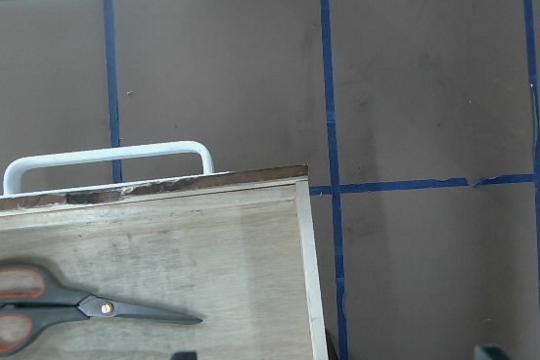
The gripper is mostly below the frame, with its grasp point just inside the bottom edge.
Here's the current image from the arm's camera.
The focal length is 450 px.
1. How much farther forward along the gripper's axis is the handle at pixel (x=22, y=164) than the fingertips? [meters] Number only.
0.205
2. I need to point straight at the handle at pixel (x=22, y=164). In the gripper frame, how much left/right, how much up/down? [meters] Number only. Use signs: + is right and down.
-0.235, -0.059
